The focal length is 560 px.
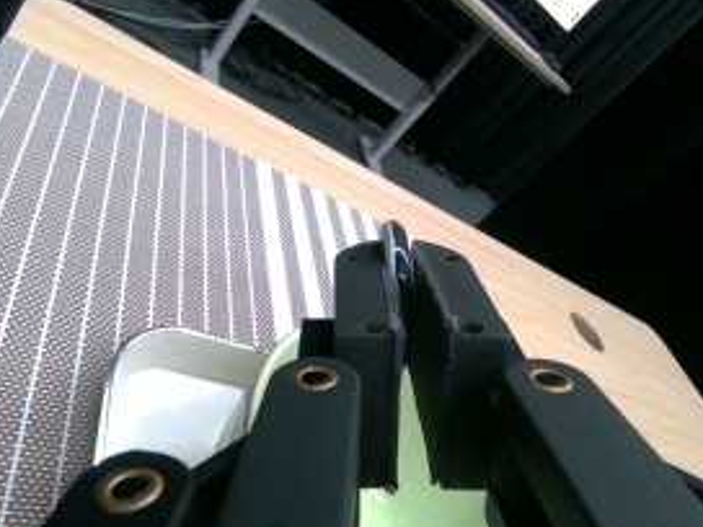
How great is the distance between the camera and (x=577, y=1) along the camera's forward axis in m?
1.997

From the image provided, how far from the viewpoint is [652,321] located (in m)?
1.616

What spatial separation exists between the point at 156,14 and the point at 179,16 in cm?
11.6

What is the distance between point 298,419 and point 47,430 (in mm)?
151

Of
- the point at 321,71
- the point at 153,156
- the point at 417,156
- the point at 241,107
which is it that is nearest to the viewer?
the point at 153,156

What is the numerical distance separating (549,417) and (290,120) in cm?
213.5

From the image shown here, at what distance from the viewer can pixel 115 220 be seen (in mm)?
254

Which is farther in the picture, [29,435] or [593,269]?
[593,269]

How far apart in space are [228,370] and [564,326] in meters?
0.412

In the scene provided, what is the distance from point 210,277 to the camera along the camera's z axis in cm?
27.2

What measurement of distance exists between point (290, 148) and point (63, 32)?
163mm

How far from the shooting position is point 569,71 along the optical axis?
248.4 centimetres

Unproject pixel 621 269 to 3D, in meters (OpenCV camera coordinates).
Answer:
(0.836, 0.020, 1.739)

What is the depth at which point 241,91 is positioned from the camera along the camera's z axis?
78.89 inches

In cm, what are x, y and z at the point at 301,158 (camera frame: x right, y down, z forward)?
(-3.7, -7.7, 41.4)

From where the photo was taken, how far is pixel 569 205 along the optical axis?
1744 mm

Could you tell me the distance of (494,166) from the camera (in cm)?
281.5

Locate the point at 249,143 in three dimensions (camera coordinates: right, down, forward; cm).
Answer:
(-6.9, -8.2, 38.0)

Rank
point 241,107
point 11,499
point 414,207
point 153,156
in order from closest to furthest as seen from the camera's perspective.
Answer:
1. point 11,499
2. point 153,156
3. point 241,107
4. point 414,207

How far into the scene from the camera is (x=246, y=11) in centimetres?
181.4

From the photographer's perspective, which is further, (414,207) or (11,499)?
(414,207)

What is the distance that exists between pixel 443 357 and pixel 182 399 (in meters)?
0.160

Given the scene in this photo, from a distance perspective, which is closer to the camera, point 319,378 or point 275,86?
point 319,378
